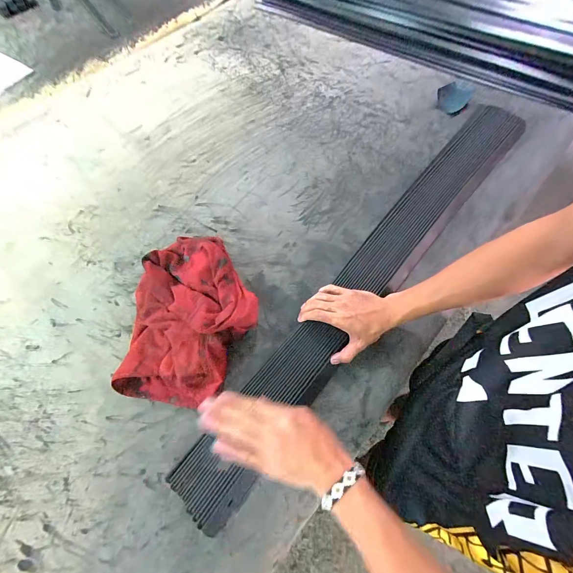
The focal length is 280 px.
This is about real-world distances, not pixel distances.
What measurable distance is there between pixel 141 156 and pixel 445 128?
801mm

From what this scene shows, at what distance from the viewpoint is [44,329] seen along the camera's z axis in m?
0.536

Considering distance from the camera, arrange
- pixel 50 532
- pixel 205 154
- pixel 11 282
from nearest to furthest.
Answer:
pixel 50 532 < pixel 11 282 < pixel 205 154

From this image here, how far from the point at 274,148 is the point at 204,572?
0.831m

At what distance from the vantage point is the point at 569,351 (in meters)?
0.219

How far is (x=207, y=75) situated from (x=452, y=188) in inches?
31.80

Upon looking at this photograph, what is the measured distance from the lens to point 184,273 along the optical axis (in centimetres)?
50.6

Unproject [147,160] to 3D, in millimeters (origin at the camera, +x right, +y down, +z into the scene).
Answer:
(-353, -320, 700)

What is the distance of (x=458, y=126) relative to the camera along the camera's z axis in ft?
2.419

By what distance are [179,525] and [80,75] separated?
1143 mm

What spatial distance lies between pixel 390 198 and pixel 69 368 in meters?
0.765

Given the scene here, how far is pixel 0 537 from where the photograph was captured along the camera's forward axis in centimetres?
40.5

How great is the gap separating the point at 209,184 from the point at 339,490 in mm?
647

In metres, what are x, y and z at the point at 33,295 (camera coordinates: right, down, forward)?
(-0.518, 0.018, 0.562)

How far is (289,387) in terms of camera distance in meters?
0.475

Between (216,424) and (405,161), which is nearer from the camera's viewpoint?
(216,424)

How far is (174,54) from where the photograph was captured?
87.9cm

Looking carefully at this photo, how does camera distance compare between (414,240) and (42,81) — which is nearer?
(414,240)

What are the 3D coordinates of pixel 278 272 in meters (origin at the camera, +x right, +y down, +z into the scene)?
(-0.016, -0.029, 0.573)

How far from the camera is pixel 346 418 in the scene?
1.504 ft

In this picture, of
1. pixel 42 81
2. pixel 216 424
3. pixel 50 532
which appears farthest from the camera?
pixel 42 81

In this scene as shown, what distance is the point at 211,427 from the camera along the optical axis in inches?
13.03

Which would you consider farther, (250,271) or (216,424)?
(250,271)
